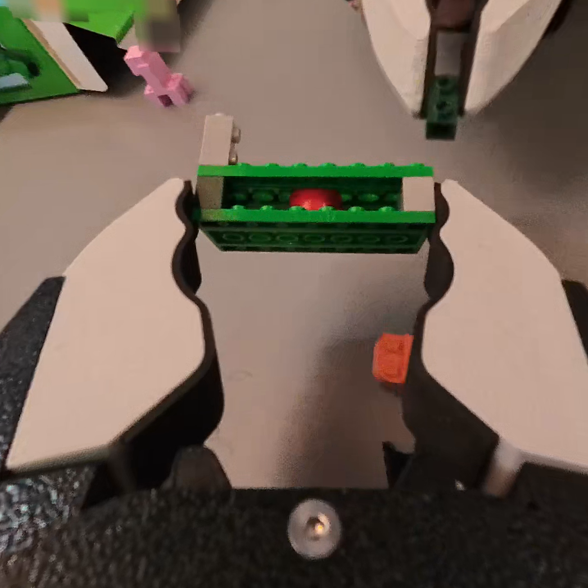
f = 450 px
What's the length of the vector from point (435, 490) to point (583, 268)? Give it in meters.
Looks like 0.132m.
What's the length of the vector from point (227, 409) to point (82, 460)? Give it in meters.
Looks like 0.113m.
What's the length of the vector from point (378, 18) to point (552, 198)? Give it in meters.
Looks like 0.102m.
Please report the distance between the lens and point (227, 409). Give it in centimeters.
It's roughly 17.7cm from the lens.
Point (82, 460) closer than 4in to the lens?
yes
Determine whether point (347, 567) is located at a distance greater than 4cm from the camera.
yes
